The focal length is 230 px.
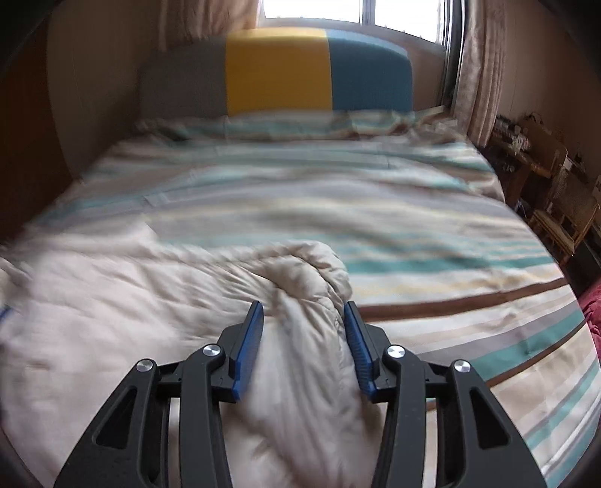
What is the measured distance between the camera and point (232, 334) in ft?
0.286

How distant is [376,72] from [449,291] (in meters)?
0.880

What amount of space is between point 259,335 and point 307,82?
0.845m

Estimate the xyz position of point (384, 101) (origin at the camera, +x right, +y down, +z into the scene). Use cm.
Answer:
(32.2, -58.9, 73.1)

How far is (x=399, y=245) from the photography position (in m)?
0.238

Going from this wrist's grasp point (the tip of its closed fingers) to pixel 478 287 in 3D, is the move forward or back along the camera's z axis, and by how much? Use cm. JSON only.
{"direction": "forward", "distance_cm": 6.8}

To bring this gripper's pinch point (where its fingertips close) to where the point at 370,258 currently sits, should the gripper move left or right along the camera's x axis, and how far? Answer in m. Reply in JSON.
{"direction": "right", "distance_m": 0.068}

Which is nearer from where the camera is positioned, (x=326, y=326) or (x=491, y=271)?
(x=326, y=326)

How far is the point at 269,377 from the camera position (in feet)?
0.285

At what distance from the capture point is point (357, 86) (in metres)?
0.689

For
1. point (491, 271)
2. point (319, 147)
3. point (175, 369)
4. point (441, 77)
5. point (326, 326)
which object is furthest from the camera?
point (441, 77)

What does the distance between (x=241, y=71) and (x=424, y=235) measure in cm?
78.4

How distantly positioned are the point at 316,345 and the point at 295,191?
0.230 meters

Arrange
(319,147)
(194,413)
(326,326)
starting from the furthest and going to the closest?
(319,147)
(326,326)
(194,413)

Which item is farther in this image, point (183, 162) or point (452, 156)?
point (452, 156)

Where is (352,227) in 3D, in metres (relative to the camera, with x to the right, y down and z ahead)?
(0.056, -0.027, 0.253)

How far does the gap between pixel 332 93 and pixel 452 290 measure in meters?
0.788

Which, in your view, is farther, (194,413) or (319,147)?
(319,147)

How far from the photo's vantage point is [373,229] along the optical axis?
252mm

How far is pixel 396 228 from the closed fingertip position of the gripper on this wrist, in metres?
0.176

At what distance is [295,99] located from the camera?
0.691m

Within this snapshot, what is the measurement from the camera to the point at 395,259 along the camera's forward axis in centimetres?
22.7

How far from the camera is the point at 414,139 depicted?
2.072 ft

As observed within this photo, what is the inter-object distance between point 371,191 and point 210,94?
2.337ft

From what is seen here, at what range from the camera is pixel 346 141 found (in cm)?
66.2

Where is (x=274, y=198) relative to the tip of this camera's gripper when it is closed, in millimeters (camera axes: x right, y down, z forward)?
(-35, -102, 151)

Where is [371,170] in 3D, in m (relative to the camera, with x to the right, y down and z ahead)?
(0.146, -0.169, 0.453)
